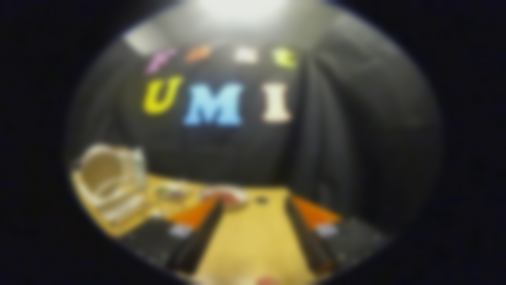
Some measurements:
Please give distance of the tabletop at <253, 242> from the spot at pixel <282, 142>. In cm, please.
60.4

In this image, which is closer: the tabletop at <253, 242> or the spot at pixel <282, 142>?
tabletop at <253, 242>

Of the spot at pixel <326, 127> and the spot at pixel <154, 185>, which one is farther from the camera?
spot at pixel <326, 127>

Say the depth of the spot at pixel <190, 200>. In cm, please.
40.7

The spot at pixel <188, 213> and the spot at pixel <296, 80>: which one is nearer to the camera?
spot at pixel <188, 213>

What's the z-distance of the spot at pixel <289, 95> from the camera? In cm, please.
74.5

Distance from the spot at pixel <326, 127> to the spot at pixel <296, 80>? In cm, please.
41.8

